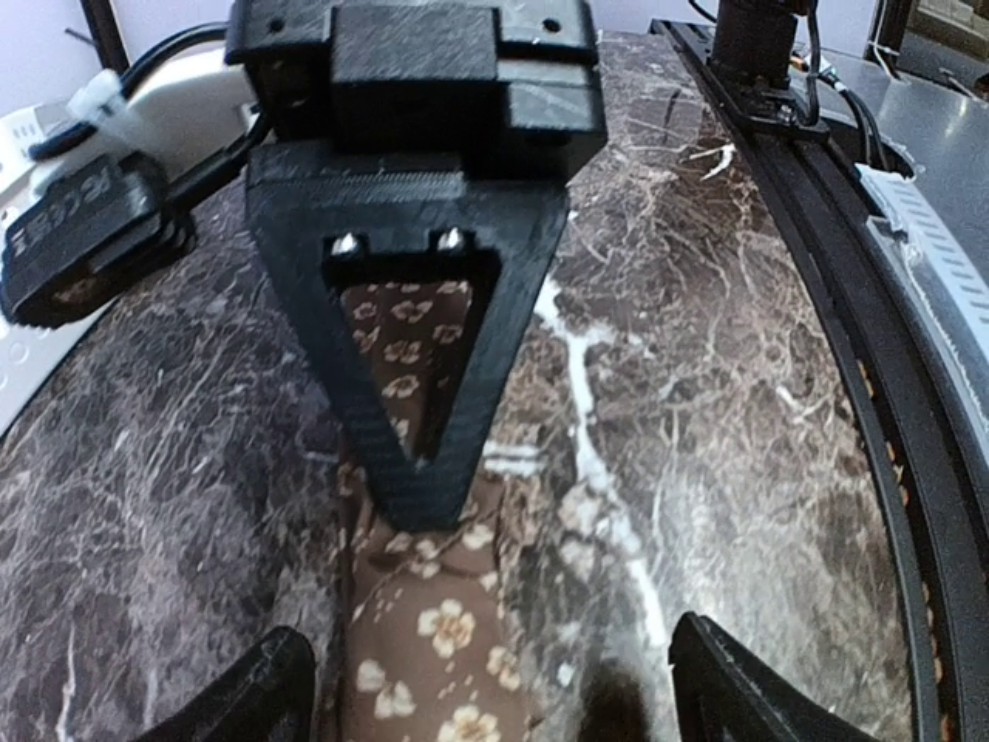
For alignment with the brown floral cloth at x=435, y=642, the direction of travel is left.
